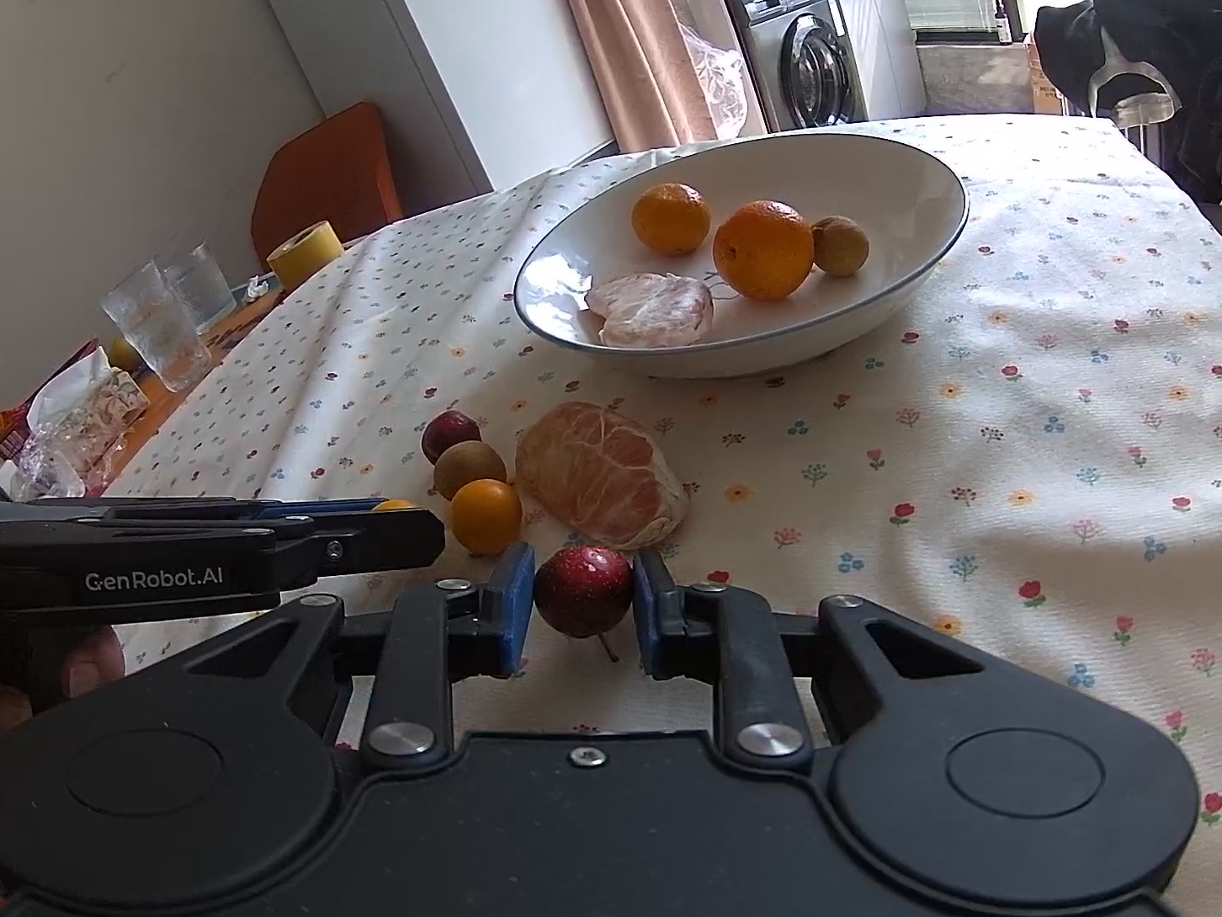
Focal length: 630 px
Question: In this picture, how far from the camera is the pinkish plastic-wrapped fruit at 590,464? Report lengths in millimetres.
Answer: ~203 millimetres.

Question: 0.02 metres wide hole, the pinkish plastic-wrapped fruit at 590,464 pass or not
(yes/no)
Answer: No.

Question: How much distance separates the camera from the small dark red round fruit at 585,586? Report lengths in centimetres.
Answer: ~12.1 centimetres.

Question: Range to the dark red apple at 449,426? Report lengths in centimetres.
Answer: ~25.0 centimetres.

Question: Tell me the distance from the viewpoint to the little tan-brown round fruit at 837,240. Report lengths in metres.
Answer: ~0.242 metres.

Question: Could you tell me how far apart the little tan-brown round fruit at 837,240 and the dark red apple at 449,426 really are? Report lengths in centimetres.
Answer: ~17.8 centimetres.

